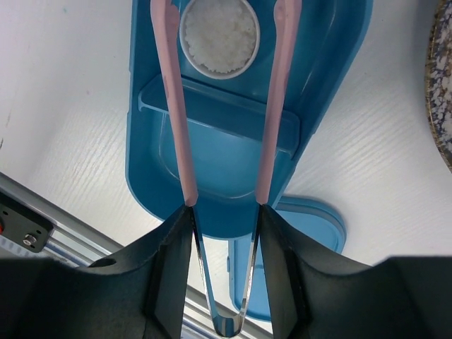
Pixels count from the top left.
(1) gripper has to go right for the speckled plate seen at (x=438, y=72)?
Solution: yes
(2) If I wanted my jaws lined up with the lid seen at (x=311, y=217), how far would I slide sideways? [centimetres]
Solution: right 6.8 cm
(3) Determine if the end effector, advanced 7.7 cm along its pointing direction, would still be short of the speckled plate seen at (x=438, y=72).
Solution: no
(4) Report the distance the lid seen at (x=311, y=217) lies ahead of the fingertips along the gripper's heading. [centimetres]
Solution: 3.3 cm
